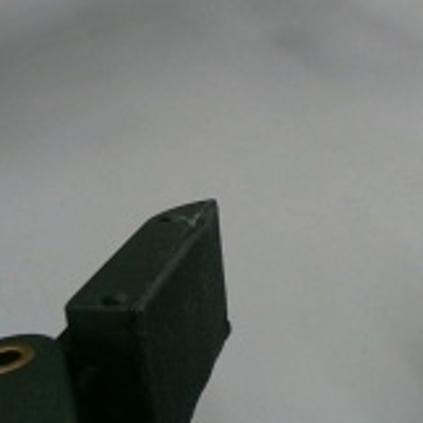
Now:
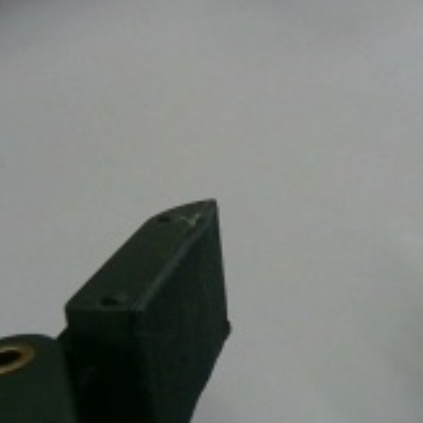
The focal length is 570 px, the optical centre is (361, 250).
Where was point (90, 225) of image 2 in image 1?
hidden
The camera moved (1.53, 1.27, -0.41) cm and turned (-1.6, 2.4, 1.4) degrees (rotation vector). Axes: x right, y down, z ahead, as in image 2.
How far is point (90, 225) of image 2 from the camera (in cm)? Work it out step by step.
In image 1: hidden, so can't triangulate
Estimated depth ≈ 20.7 cm
